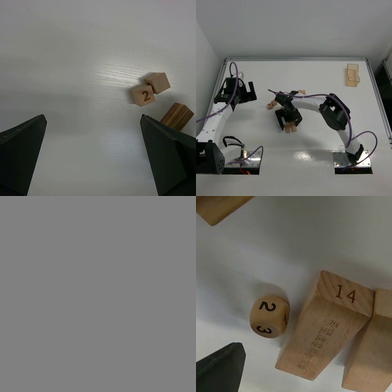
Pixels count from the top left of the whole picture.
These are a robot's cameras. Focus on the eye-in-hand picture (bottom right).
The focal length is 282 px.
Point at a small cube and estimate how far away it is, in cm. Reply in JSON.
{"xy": [268, 317], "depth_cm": 12.8}
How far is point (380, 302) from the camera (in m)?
0.114
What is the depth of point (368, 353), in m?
0.133
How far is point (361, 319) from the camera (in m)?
0.116
